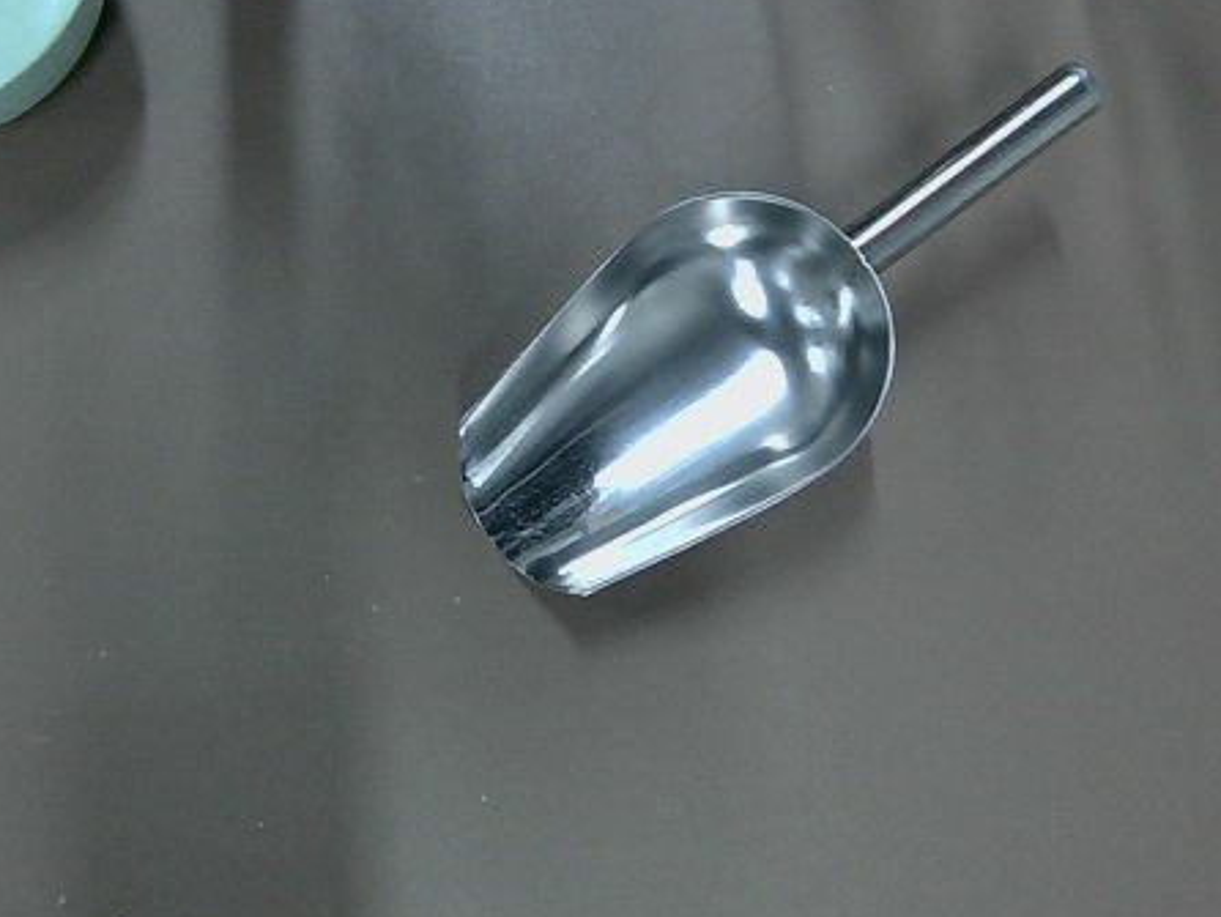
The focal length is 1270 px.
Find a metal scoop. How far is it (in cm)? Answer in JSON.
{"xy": [713, 373], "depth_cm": 41.6}
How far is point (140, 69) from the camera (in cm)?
45.0
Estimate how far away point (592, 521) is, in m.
0.41
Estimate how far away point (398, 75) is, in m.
0.45
